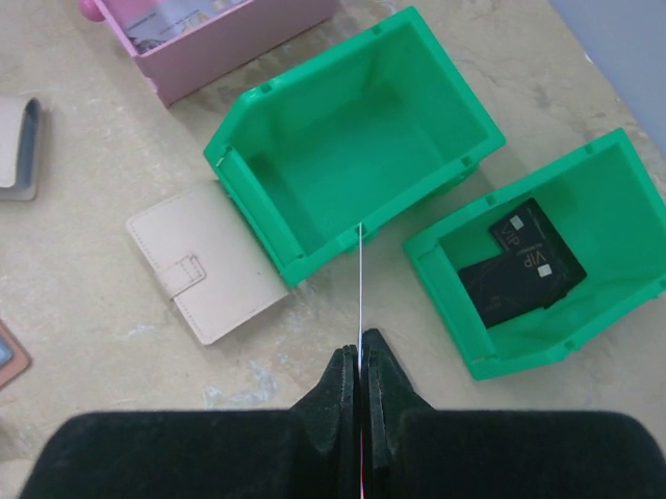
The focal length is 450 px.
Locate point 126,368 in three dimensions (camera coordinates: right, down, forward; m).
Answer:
(-0.153, 0.088, 0.345)

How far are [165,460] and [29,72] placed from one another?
43.3 cm

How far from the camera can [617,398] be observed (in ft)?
1.221

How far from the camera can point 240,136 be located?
329 millimetres

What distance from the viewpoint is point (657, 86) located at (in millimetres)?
381

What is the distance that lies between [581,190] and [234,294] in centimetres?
30.1

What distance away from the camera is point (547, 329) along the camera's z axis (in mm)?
335

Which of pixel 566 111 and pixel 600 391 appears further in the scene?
pixel 566 111

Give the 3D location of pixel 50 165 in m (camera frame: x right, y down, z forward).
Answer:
(-0.215, -0.064, 0.361)

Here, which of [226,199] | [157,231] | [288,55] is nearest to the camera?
[157,231]

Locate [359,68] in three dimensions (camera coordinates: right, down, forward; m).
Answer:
(0.020, -0.136, 0.339)

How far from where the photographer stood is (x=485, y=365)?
0.326 metres

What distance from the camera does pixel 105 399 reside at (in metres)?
0.341

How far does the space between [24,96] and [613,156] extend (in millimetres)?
456

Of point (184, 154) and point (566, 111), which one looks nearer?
point (184, 154)

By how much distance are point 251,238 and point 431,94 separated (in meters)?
0.177

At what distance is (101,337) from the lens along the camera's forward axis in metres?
0.347

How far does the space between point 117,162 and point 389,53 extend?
0.749 ft

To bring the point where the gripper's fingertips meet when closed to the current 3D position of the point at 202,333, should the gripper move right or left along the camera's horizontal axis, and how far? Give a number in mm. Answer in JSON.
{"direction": "left", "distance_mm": 100}

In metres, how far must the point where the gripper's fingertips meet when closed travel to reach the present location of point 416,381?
0.233

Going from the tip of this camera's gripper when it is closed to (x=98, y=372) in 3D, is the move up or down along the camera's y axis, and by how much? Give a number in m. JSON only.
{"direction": "down", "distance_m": 0.053}

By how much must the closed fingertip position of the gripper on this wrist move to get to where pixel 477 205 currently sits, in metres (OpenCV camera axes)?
(0.090, -0.068, 0.160)

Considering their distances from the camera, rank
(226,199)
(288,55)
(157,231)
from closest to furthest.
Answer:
1. (157,231)
2. (226,199)
3. (288,55)

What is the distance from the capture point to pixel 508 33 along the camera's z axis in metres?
0.413

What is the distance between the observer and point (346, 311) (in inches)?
14.35

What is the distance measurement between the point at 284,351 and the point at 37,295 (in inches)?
7.30
